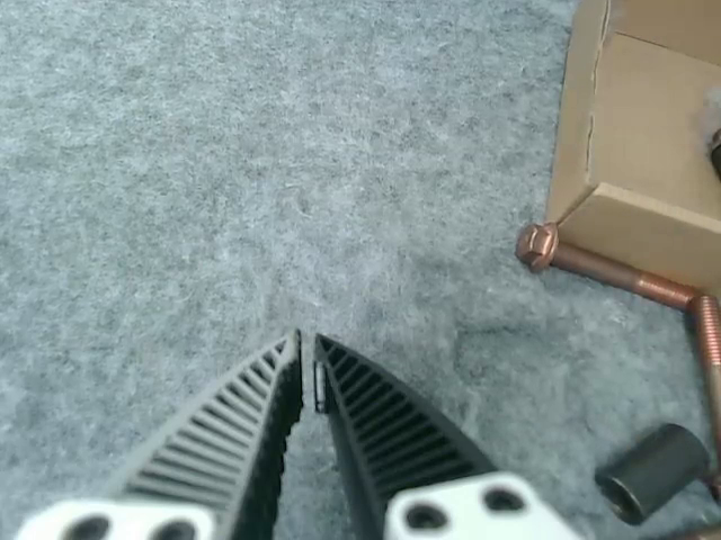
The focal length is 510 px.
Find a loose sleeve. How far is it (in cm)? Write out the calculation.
Location: (652, 483)
Edge pixels: (609, 502), (699, 440)
Size in the image = √((699 - 609)² + (502 - 440)²) = 109 px
Physical size ≈ 3.6 cm
Distance from the camera = focal length · physical size / size in the image = 510 · 3.6 / 109 = 16.8 cm
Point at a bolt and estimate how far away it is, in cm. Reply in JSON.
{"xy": [608, 270], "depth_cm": 20.1}
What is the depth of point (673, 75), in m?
0.271
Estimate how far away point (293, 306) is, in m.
0.183
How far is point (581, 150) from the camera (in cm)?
19.9
